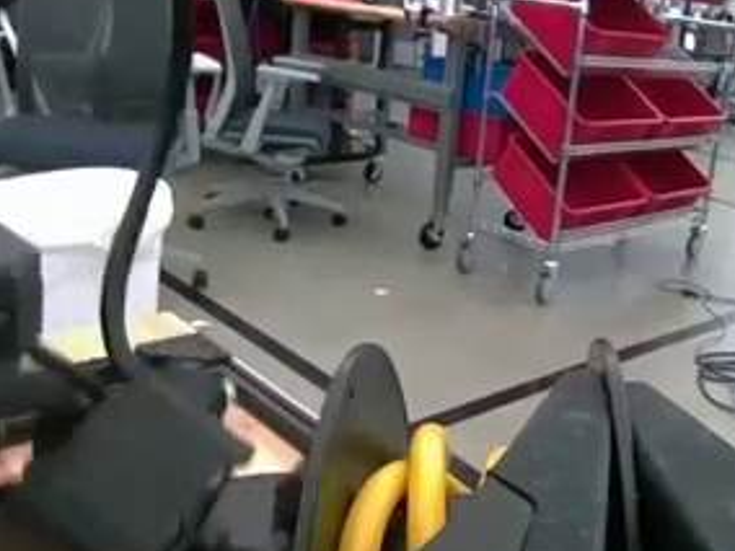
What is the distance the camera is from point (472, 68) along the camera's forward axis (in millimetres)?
3466

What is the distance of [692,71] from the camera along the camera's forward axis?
3.350 metres

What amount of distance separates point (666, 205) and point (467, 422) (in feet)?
5.513

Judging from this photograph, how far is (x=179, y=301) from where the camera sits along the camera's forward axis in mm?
2957

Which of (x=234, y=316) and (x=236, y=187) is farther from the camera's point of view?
(x=236, y=187)

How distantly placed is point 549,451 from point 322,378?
2414 millimetres

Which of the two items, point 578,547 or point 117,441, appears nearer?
point 578,547

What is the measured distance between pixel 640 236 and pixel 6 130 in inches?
107.32

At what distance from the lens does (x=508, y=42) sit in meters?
3.268

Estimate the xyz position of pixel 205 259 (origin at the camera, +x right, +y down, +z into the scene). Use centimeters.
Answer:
(-58.5, -6.0, 334.4)

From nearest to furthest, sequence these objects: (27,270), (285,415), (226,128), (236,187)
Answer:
1. (27,270)
2. (285,415)
3. (226,128)
4. (236,187)

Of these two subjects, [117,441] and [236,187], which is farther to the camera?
[236,187]

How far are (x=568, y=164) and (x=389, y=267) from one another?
0.829m

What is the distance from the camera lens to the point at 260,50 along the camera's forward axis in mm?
3979

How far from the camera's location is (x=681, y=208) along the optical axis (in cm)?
348.4

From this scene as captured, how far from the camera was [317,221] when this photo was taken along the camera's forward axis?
153.08 inches

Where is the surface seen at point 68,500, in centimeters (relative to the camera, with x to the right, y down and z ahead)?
(-6.4, 5.0, 20.0)

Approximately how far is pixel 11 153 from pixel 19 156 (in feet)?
0.081

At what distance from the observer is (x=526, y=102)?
313.5 cm

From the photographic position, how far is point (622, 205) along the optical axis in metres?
3.249

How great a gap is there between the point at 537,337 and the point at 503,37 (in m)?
1.251

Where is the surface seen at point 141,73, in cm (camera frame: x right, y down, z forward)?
(-74.8, -69.2, 305.4)

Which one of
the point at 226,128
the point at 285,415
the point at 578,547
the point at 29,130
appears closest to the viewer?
the point at 578,547
